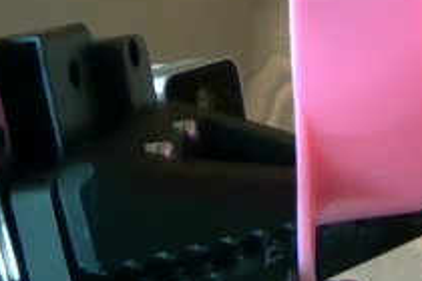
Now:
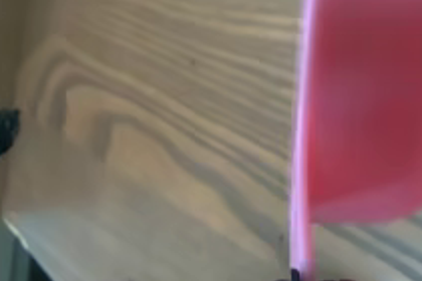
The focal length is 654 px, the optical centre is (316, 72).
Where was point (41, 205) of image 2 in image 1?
hidden
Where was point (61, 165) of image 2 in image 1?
hidden
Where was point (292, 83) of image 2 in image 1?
out of view
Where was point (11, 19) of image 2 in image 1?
[241, 37]
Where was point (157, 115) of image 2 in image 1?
hidden
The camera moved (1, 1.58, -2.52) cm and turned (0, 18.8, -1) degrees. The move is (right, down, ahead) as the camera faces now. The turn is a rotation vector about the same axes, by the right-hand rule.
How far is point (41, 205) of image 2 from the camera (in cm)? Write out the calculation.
Same point in image 1: hidden, so can't triangulate
Depth ≈ 69.0 cm
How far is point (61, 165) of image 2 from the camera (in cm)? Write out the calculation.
Same point in image 1: hidden, so can't triangulate
Depth ≈ 64.6 cm
